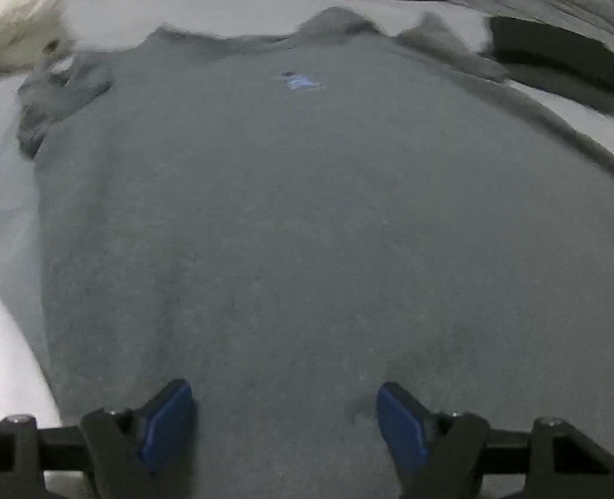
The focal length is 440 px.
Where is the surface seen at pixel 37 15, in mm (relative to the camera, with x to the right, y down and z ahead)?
(-324, -297, 414)

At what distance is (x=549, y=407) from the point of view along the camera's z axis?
152mm

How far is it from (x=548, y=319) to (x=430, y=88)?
0.294 meters

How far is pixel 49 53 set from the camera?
45.2 centimetres

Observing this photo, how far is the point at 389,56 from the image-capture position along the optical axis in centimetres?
47.7

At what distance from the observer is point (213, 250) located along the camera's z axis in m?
0.205

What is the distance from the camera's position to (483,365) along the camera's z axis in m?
0.167

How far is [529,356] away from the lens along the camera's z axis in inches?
6.75

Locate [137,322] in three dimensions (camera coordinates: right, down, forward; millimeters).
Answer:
(-69, 29, 168)

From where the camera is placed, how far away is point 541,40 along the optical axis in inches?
19.73

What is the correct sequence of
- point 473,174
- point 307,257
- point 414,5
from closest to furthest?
point 307,257 < point 473,174 < point 414,5

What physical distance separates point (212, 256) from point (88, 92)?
0.227 m

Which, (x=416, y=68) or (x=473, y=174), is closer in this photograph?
(x=473, y=174)

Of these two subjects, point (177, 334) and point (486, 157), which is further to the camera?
point (486, 157)

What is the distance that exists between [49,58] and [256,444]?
1.777ft

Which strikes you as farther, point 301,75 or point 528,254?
point 301,75

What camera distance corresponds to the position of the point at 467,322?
0.184m

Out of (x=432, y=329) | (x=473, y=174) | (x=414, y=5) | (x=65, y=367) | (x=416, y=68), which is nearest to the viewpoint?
(x=65, y=367)

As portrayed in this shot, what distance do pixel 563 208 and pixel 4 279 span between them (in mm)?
339

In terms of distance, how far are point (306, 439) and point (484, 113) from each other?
35.3 centimetres

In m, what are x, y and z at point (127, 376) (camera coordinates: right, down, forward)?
(-0.066, 0.046, 0.148)

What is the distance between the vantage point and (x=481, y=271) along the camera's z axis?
0.688ft

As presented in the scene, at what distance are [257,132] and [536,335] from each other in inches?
8.70
